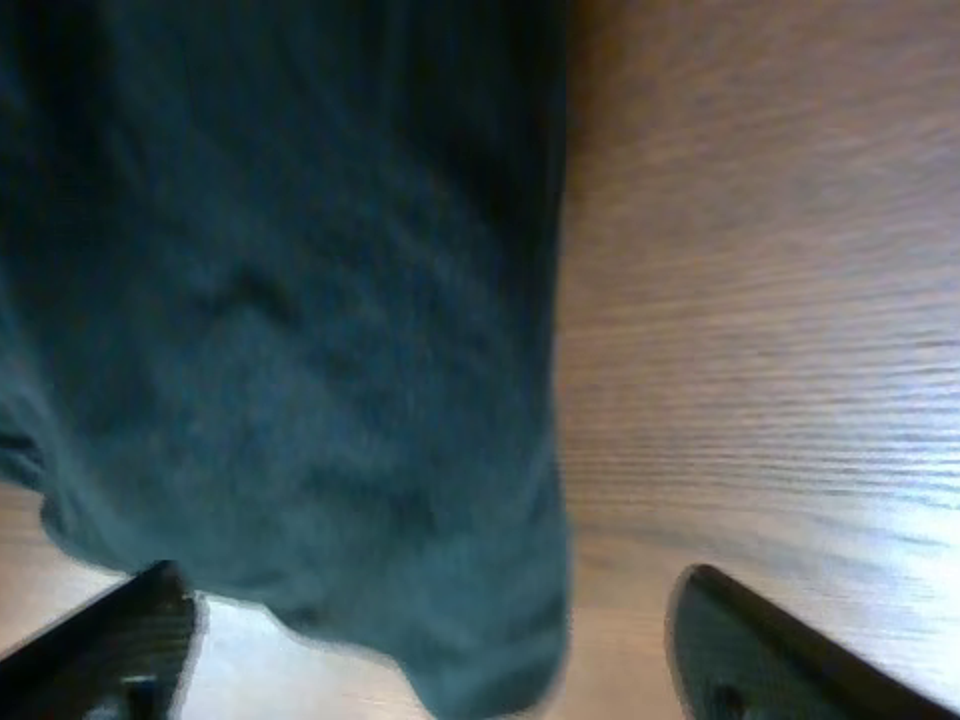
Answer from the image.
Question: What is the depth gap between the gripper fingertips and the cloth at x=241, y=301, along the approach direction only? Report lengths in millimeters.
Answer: 76 millimeters

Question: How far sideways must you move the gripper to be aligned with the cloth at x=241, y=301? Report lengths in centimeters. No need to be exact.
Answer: Left by 5 centimeters

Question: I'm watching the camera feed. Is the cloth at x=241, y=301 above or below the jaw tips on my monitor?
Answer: Above

